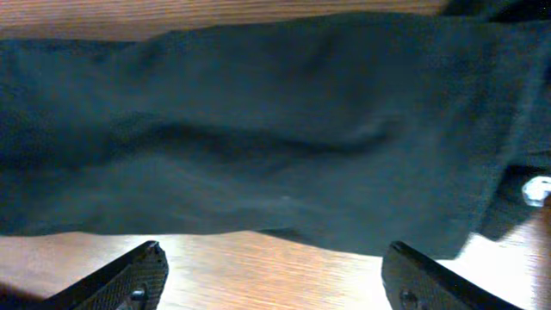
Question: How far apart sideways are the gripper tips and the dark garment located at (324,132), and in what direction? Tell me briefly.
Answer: My estimate is 2.5 cm to the right.

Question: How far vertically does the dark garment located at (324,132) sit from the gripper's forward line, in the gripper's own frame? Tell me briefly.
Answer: Shift 2.3 cm up to line up.

